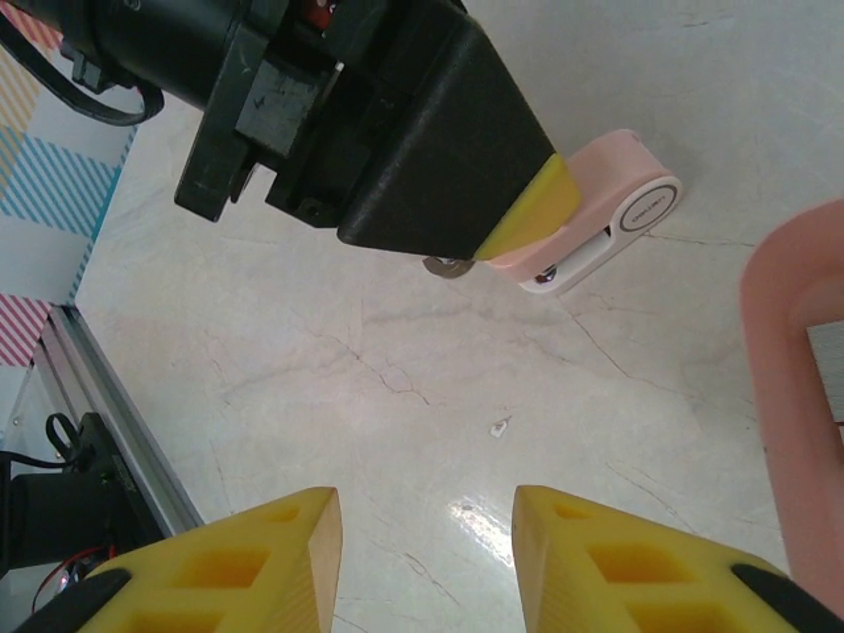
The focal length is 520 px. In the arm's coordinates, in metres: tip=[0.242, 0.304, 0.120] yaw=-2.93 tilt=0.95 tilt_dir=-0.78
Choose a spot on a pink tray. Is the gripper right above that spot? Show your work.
Pink tray: at (793, 284)
Spot straight below the gripper: (618, 491)
Gap right in the picture ≈ 0.060 m
Gap up in the picture ≈ 0.056 m
Picture right, in the arm's axes = (cos(yaw), sin(yaw)) = (cos(-2.93), sin(-2.93)) = (-0.978, -0.210)
Picture up, in the arm's axes = (-sin(yaw), cos(yaw)) = (0.210, -0.978)
Move = gap right × picture right + gap up × picture up = 0.060 × (-0.978, -0.210) + 0.056 × (0.210, -0.978) = (-0.047, -0.067) m
Target = tip + move = (0.242, 0.304) + (-0.047, -0.067) = (0.195, 0.237) m
Length of the move = √((-0.047)² + (-0.067)²) = 0.082 m
Lined up (within 0.02 m)? 0.082 ≥ 0.02, so no
